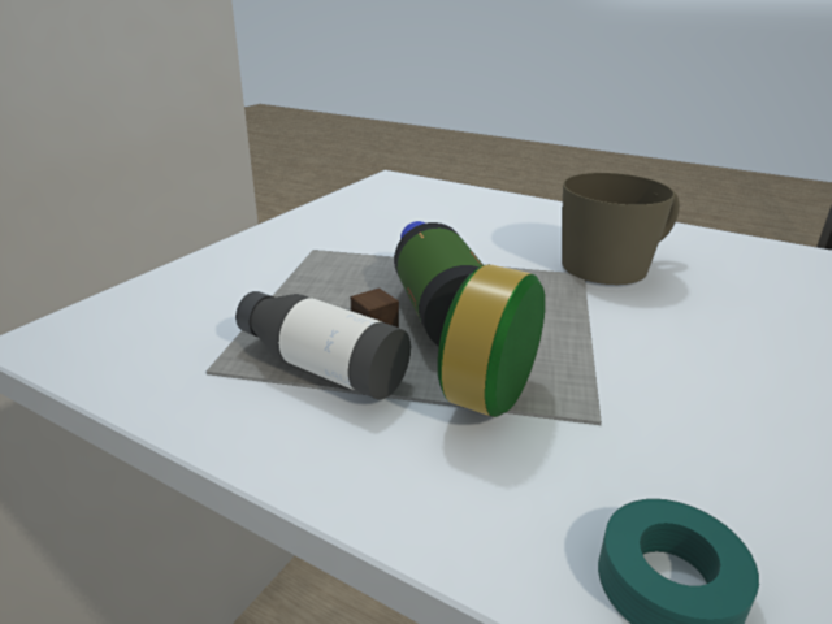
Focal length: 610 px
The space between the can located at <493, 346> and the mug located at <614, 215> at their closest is 149 millimetres.
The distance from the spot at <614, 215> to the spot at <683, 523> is 275 millimetres.
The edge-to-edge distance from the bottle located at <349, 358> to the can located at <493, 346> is 35 millimetres.
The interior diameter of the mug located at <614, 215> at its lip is 89 millimetres.
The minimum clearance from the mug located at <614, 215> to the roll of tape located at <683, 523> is 260 millimetres.
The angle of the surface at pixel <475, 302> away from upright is 56 degrees.
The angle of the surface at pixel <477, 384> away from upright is 3 degrees.
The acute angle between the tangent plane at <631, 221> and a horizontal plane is 85 degrees.
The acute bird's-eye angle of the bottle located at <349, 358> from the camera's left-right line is 33 degrees.
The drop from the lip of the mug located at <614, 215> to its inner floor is 69 millimetres.
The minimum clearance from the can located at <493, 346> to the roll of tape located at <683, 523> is 81 millimetres.
